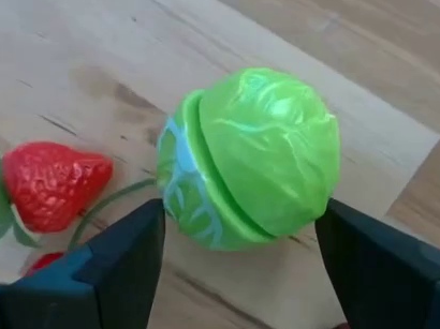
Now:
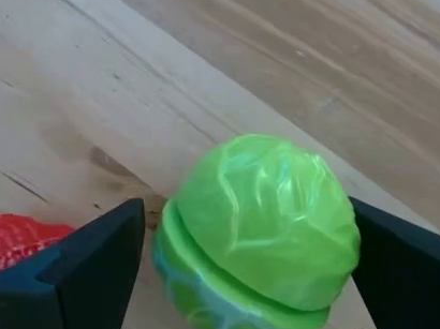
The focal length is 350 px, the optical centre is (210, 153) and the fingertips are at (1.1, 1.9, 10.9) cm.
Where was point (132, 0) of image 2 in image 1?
out of view
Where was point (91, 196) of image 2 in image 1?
[118, 129]
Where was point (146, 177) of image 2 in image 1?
[165, 107]
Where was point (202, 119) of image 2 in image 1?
[212, 50]
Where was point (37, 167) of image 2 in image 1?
[69, 107]
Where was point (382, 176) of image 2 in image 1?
[380, 87]
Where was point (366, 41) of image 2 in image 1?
out of view
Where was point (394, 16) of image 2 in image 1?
out of view
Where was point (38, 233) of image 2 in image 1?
[74, 155]
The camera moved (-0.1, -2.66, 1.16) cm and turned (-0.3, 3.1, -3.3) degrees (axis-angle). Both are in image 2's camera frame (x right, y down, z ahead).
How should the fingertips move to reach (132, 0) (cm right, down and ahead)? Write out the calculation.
Match in image 1: out of view, so can't triangulate
Estimated depth ≈ 11.4 cm
Right of the camera = (x - centre x) × depth / focal length = (132 - 210) × 11.4 / 350 = -2.5 cm
Down from the camera = (y - centre y) × depth / focal length = (0 - 153) × 11.4 / 350 = -5.0 cm
Offset = (right, down, depth) - fingertips = (-2.5, -5.0, 11.4) - (1.1, 1.9, 10.9) = (-3.6, -6.9, 0.5) cm
Between the fingers? no
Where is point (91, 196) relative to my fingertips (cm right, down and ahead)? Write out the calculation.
Match in image 1: (118, 129)
Lens distortion: small
With the camera's turn undone = (118, 129) rotated by (0.3, -3.1, 3.3) degrees = (99, 121)
Parallax in y = 121 - 196 = -75 px
Pixels from centre = 121 - 153 = -32 px
Depth = (focal length × move down - pixels from centre × move ahead) / parallax = (350 × (-2.66) - (-32) × 1.16) / (-75) = (-931 - (-37.12)) / (-75) = -893.88 / (-75) = 11.9 cm
Right of the camera = (x - centre x) × depth / focal length = (91 - 210) × 11.9 / 350 = -4.0 cm
Down from the camera = (y - centre y) × depth / focal length = (196 - 153) × 11.9 / 350 = 1.5 cm
Offset = (right, down, depth) - fingertips = (-4.0, 1.5, 11.9) - (1.1, 1.9, 10.9) = (-5.1, -0.4, 1.0) cm
Between the fingers? no
